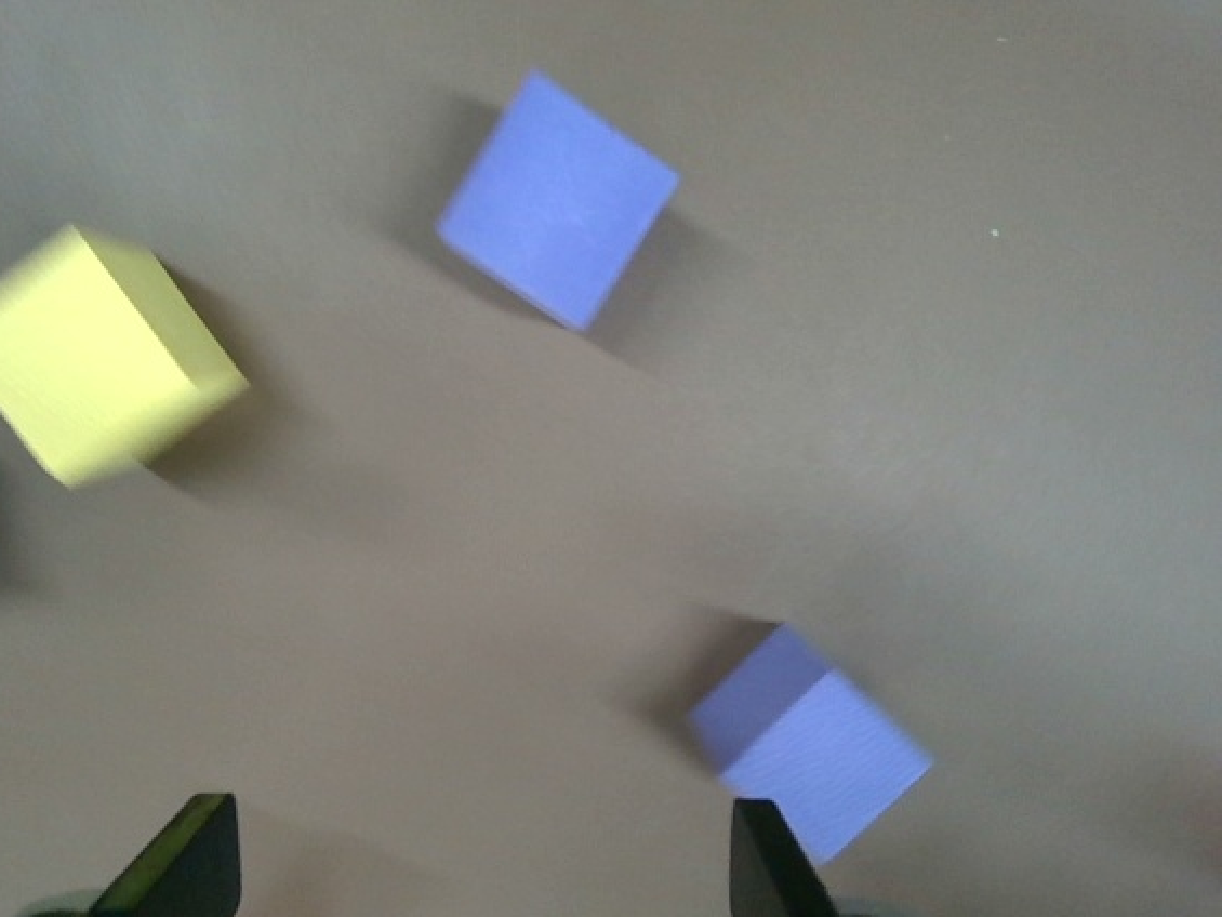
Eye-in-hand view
After rotating the image a quarter turn to the right, would the purple cube at pixel (x=792, y=734) sit below or above the purple block at pixel (x=561, y=195)?
=> below
Hit the yellow cube at pixel (x=85, y=344) from its left side, as seen in the image: would it move toward the picture's middle?
=> yes
If the purple cube at pixel (x=792, y=734) tows the yellow cube at pixel (x=85, y=344) behind it, which way is the pair heading in the image, right or left?
=> right
